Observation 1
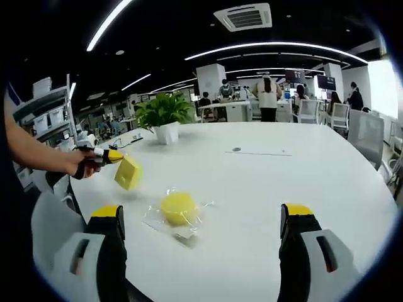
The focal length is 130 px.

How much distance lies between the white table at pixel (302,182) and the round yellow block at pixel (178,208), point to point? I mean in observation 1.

34.2 cm

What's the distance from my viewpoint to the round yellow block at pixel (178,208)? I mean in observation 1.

25.5 cm

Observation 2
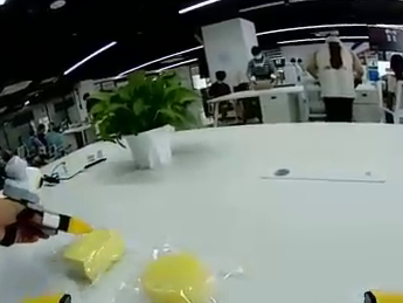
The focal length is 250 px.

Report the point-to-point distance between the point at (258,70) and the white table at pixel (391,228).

456.0 cm

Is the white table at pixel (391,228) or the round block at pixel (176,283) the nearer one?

The round block

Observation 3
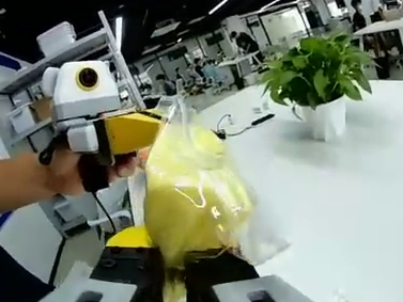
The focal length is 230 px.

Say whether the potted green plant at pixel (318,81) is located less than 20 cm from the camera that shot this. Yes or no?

No

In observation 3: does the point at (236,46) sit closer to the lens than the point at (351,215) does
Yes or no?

No

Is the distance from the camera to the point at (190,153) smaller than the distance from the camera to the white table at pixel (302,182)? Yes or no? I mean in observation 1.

No

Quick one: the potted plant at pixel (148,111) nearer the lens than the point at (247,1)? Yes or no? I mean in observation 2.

Yes

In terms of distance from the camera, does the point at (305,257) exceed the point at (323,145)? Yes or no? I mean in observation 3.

No

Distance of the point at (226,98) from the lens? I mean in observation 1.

420.6 cm

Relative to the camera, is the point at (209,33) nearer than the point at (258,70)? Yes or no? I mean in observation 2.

No

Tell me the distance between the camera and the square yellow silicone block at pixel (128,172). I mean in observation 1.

32.5 cm

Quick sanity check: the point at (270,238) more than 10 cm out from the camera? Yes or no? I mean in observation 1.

Yes

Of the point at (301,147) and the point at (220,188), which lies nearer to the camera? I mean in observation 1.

The point at (220,188)

